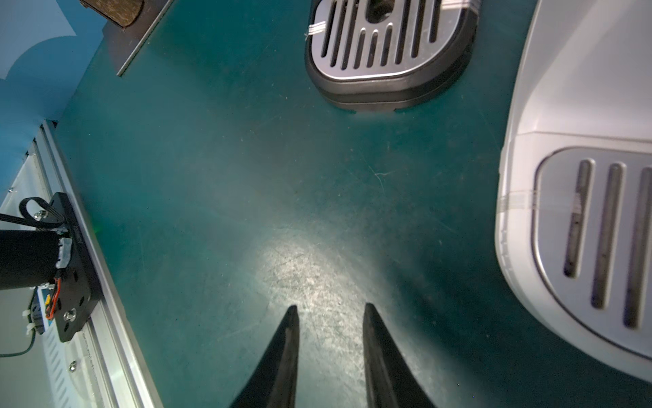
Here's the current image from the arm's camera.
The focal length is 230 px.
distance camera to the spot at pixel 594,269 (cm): 9.5
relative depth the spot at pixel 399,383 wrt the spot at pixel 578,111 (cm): -4.2
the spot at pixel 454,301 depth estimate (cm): 12.8
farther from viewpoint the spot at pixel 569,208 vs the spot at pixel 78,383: spot at pixel 78,383
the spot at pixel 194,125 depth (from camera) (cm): 25.2
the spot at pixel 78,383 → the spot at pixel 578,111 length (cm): 45.9
